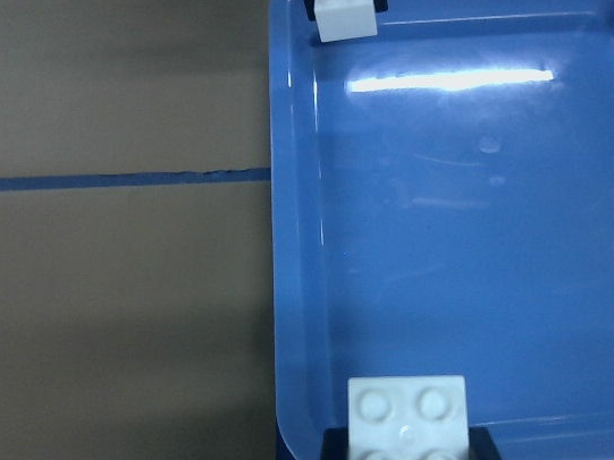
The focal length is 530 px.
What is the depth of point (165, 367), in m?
0.27
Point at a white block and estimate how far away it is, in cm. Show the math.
Pixel: (409, 422)
Edge pixels: (349, 440), (468, 438)
Apparent span = √((468 - 349)² + (440 - 438)²) = 119 px
Physical span ≈ 3.1 cm
Depth = focal length · physical span / apparent span = 530 · 3.1 / 119 = 13.8 cm
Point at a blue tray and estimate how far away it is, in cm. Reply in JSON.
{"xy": [499, 167], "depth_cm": 32.6}
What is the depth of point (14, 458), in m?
0.25
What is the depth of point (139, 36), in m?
0.38
